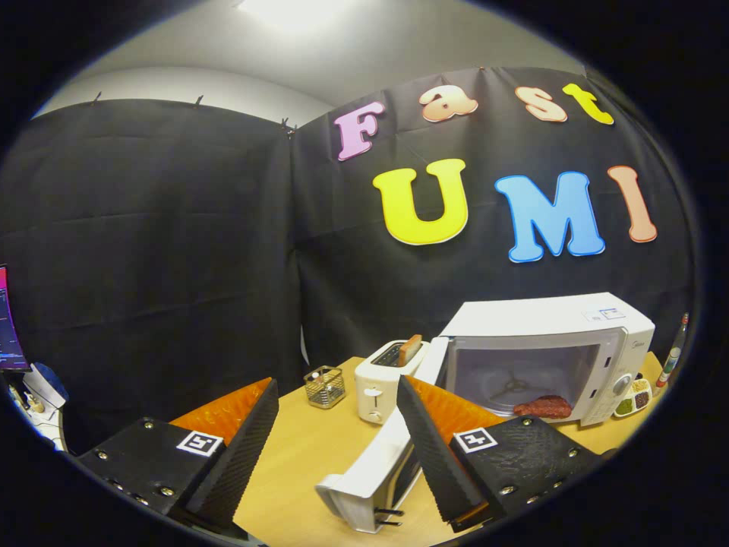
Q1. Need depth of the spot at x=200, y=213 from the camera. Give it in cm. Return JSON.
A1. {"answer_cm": 70.1}

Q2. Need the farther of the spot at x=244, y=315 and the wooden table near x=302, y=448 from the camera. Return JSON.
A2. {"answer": "spot at x=244, y=315"}

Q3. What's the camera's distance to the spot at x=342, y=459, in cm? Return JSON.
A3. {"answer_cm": 33.6}

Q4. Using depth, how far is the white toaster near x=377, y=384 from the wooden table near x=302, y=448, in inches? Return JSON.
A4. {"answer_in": 9.0}

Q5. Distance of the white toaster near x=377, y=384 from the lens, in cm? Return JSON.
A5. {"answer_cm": 41.8}

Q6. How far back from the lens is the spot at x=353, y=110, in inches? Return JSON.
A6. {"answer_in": 35.8}

